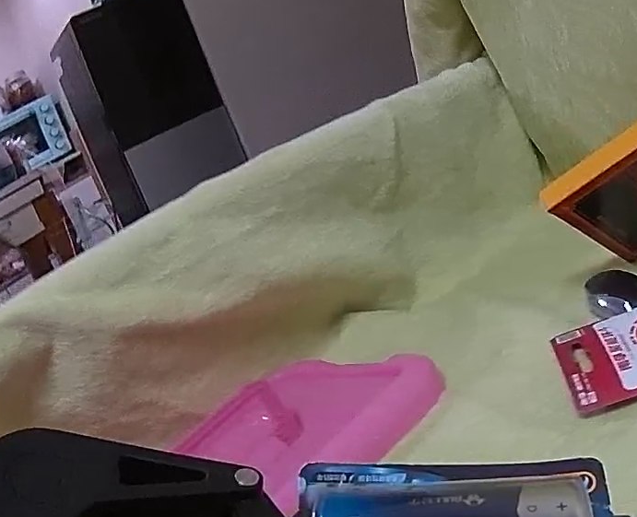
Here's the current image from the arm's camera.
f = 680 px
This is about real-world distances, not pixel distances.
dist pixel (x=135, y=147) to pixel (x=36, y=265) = 1.0 m
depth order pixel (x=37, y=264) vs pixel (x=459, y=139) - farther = Pixel (x=37, y=264)
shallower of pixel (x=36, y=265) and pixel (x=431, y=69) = Pixel (x=431, y=69)
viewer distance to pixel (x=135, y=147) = 1.7 m
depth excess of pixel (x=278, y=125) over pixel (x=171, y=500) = 1.7 m
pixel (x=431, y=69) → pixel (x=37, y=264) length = 2.1 m
